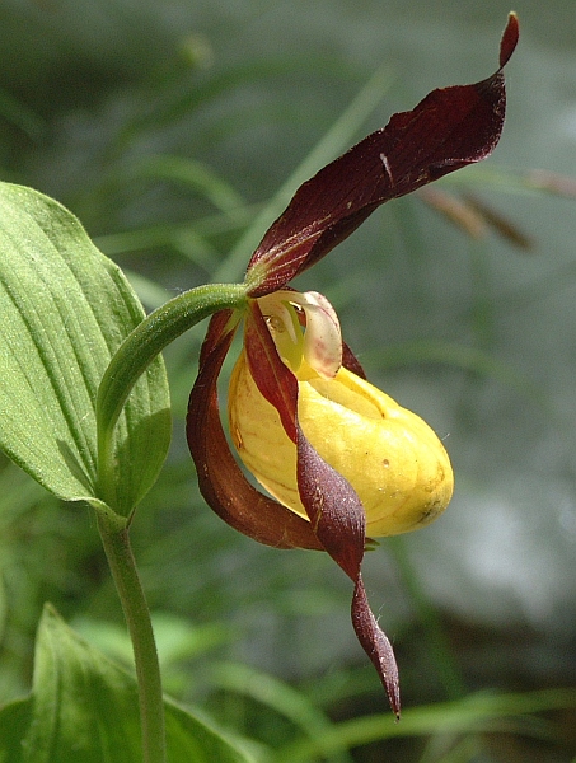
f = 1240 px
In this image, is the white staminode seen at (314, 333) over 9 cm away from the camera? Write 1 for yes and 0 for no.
1
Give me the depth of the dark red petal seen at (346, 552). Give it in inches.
6 in or so.
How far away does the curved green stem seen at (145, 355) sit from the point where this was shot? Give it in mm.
Looks like 162 mm.
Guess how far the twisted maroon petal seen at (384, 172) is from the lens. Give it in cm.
Its depth is about 16 cm.
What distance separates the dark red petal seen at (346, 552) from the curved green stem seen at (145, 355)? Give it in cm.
Roughly 4 cm.
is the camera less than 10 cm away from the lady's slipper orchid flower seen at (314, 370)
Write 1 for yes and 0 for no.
0
